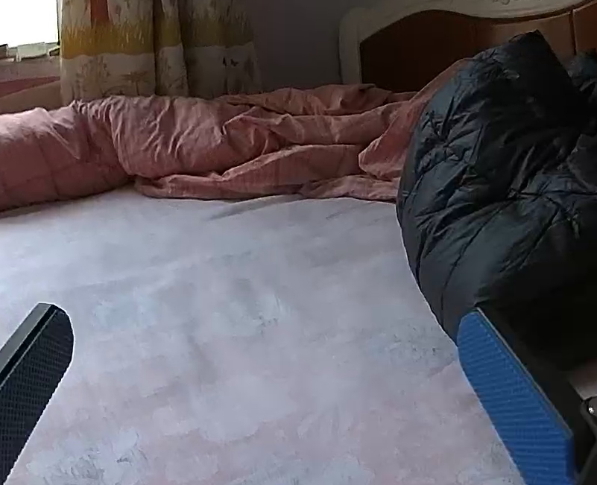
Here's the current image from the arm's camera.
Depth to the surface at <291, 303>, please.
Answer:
About 43.8 centimeters from the camera.
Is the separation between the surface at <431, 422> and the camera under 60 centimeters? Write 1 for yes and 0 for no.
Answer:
1
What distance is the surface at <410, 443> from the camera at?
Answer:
Estimated at 24.0 centimeters.
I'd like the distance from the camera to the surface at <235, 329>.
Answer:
I'd estimate 39.5 centimeters.
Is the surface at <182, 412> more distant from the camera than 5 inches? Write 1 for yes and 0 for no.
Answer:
1
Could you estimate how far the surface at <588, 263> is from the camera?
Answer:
The depth is 23.8 centimeters.
